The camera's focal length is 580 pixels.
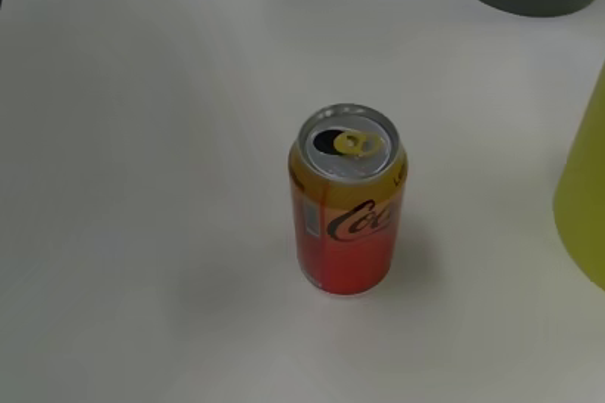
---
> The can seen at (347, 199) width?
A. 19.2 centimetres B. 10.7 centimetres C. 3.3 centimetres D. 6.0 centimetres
D
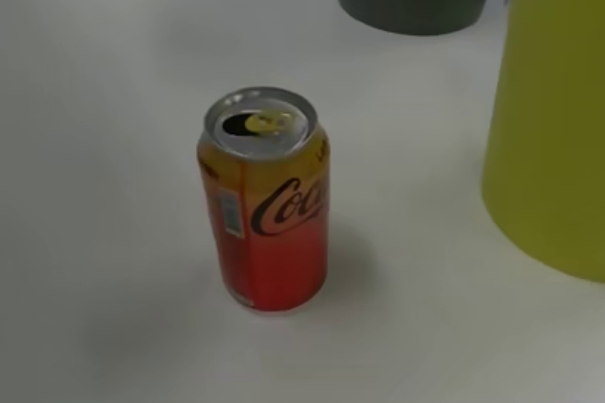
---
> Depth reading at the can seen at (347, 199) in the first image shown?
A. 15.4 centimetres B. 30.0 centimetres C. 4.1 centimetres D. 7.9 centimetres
B
